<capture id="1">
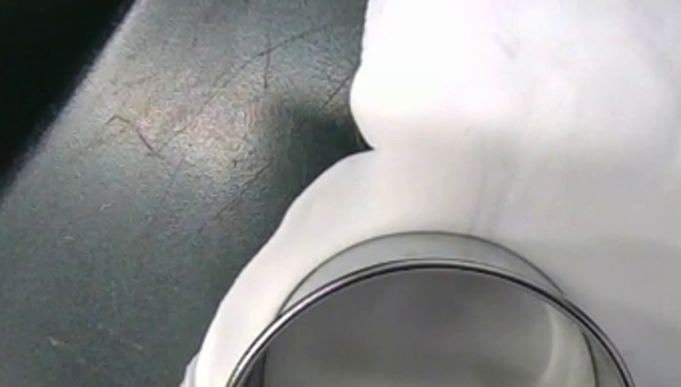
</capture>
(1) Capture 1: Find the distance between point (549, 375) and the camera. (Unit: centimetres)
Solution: 15.2cm
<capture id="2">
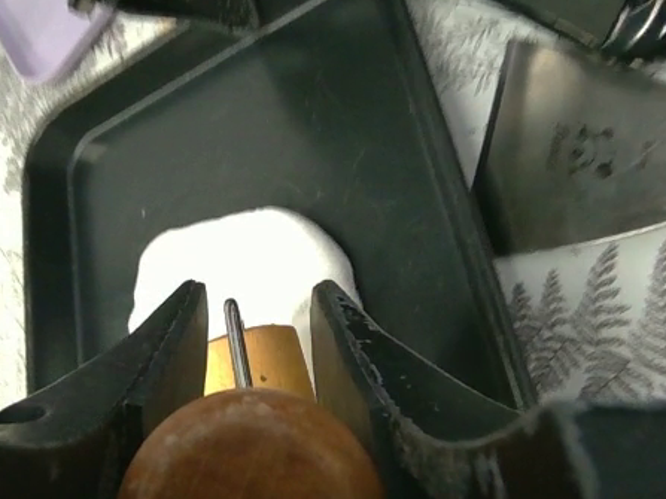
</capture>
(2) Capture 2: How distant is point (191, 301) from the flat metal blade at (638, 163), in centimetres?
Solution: 17.2cm
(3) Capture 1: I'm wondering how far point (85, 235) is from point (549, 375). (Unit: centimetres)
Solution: 9.2cm
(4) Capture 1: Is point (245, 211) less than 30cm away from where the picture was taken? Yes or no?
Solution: yes
